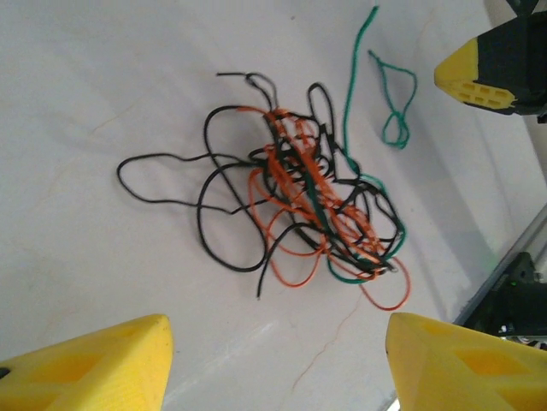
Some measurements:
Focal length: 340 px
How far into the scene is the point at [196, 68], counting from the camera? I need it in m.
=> 0.212 m
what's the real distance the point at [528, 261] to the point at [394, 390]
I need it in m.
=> 0.306 m
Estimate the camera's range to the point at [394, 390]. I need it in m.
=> 0.263 m
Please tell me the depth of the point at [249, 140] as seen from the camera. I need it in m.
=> 0.225 m
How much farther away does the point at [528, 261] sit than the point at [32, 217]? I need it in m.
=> 0.289 m
